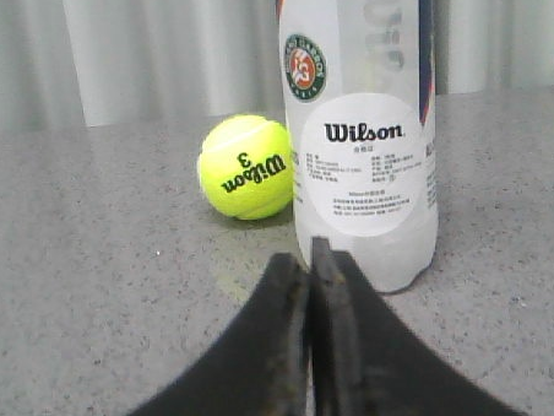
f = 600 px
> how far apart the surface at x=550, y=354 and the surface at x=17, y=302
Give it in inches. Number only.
10
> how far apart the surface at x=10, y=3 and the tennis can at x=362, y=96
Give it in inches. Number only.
20
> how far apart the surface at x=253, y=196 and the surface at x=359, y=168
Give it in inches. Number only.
4
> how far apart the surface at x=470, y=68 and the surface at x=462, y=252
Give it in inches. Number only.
15
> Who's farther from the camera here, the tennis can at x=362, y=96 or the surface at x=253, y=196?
surface at x=253, y=196
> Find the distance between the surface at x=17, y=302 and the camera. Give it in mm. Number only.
336
